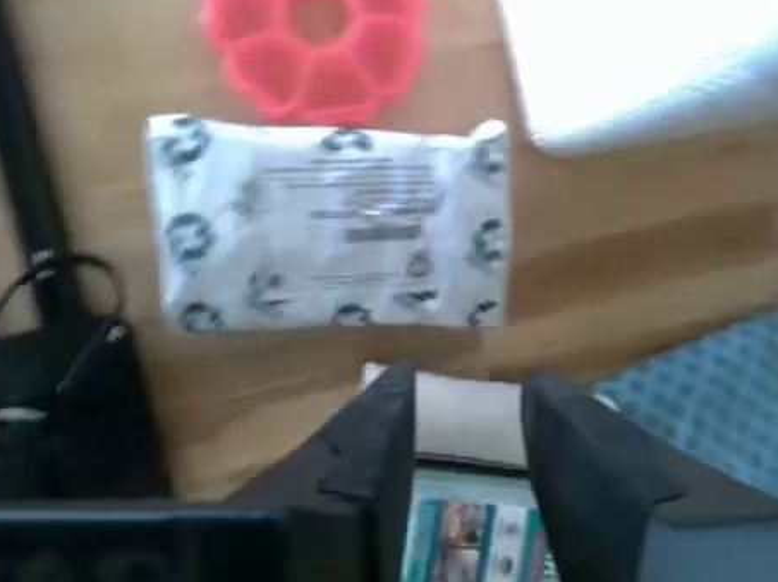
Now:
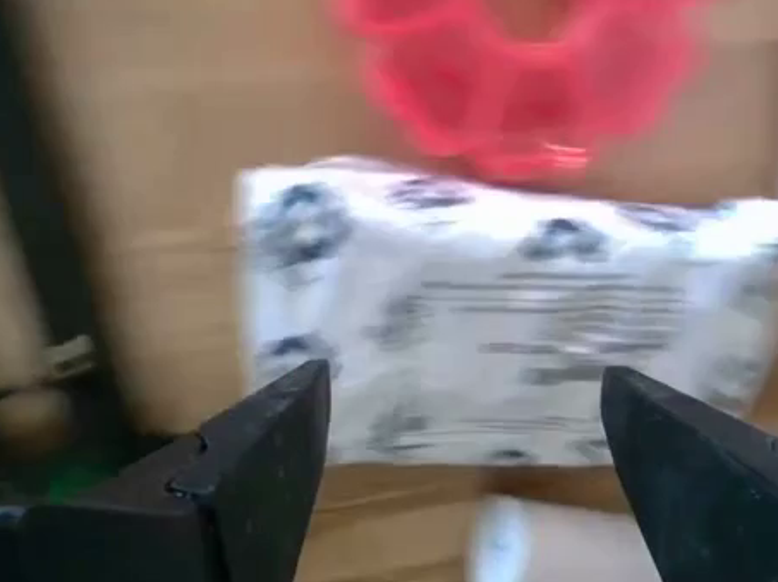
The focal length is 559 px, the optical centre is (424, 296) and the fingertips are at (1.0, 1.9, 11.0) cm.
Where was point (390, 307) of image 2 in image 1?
[243, 187]
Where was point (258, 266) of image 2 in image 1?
[156, 167]
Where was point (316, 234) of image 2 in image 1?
[189, 145]
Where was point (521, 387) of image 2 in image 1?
[341, 245]
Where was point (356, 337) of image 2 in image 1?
[223, 210]
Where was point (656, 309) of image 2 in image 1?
[417, 182]
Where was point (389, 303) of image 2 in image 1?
[241, 184]
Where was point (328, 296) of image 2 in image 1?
[202, 183]
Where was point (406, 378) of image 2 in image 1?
[260, 241]
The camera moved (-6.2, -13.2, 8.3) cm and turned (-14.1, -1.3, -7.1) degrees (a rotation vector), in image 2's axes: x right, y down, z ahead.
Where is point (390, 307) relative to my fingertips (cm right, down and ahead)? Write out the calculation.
In image 1: (243, 187)
Lens distortion: small
With the camera's turn undone = (243, 187) rotated by (14.1, 1.3, 7.1) degrees = (267, 12)
Shift in y = 12 - 307 = -295 px
Pixels from centre = 12 - 296 = -284 px
Depth = (focal length * move down - pixels from centre * move ahead) / shift = (559 * (-13.2) - (-284) * 8.3) / (-295) = (-7378.8 - (-2357.2)) / (-295) = -5021.6 / (-295) = 17.0 cm
Right of the camera = (x - centre x) * depth / focal length = (390 - 424) * 17.0 / 559 = -1.0 cm
Down from the camera = (y - centre y) * depth / focal length = (307 - 296) * 17.0 / 559 = 0.3 cm
Offset = (right, down, depth) - fingertips = (-1.0, 0.3, 17.0) - (1.0, 1.9, 11.0) = (-2.0, -1.6, 6.0) cm
Between the fingers? no
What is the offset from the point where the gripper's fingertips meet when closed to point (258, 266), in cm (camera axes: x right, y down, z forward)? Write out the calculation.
In image 1: (156, 167)
Lens distortion: small
With the camera's turn undone = (156, 167) rotated by (14.1, 1.3, 7.1) degrees = (174, -23)
Shift in y = -23 - 266 = -289 px
Pixels from centre = -23 - 296 = -319 px
Depth = (focal length * move down - pixels from centre * move ahead) / shift = (559 * (-13.2) - (-319) * 8.3) / (-289) = (-7378.8 - (-2647.7)) / (-289) = -4731.1 / (-289) = 16.4 cm
Right of the camera = (x - centre x) * depth / focal length = (258 - 424) * 16.4 / 559 = -4.9 cm
Down from the camera = (y - centre y) * depth / focal length = (266 - 296) * 16.4 / 559 = -0.9 cm
Offset = (right, down, depth) - fingertips = (-4.9, -0.9, 16.4) - (1.0, 1.9, 11.0) = (-5.9, -2.8, 5.4) cm
Between the fingers? no
